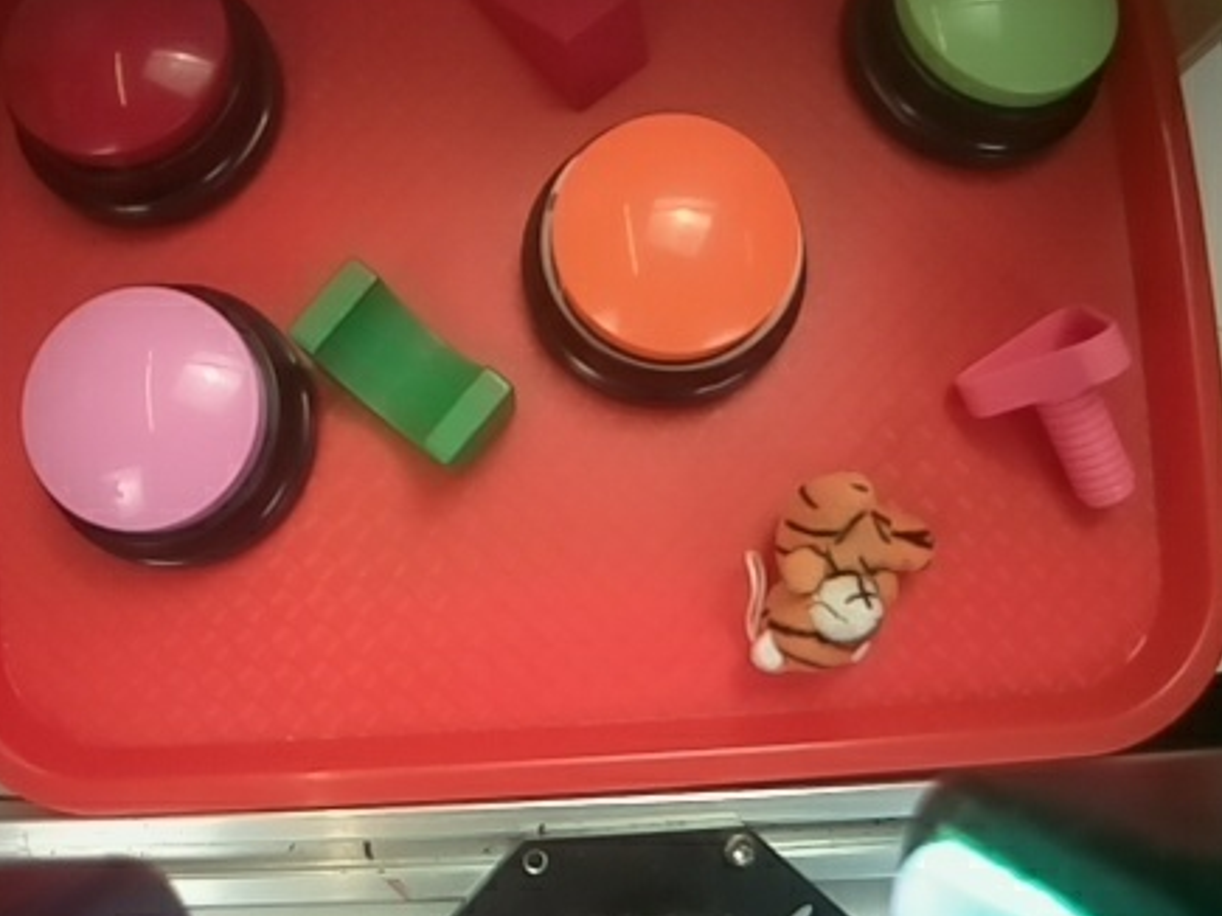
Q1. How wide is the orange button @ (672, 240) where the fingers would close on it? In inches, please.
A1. 2.9 inches.

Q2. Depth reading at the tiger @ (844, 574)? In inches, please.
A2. 10.3 inches.

